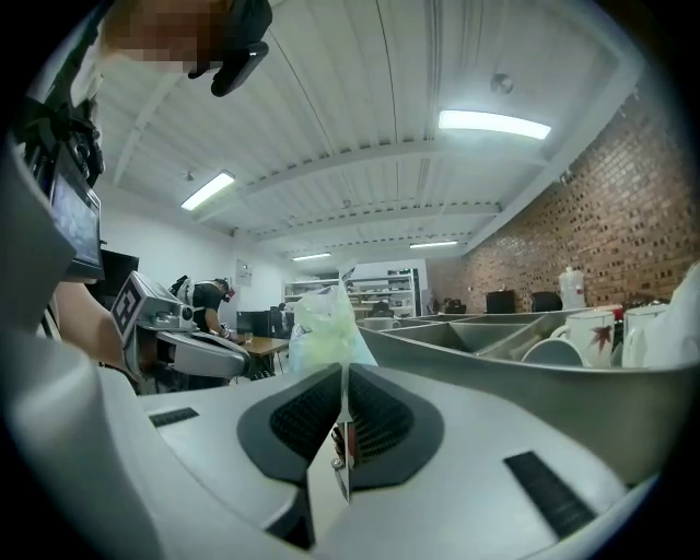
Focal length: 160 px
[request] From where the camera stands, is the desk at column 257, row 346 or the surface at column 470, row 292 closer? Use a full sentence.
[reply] In the depth comparison of the desk at column 257, row 346 and the surface at column 470, row 292, the closer one is the desk at column 257, row 346.
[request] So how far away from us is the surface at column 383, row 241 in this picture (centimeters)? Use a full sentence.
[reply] The estimated depth of the surface at column 383, row 241 from the camera is 394 centimeters.
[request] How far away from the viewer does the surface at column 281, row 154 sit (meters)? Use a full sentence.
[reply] The surface at column 281, row 154 sits 1.56 meters from the camera.
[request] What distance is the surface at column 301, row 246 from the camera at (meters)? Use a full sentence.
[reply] Seen from the camera, the surface at column 301, row 246 lies at a depth of 4.08 meters.
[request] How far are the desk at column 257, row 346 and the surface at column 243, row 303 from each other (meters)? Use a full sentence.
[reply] The estimated distance from the surface at column 243, row 303 to the desk at column 257, row 346 is 2.14 meters.
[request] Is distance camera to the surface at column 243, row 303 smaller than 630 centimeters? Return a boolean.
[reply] True
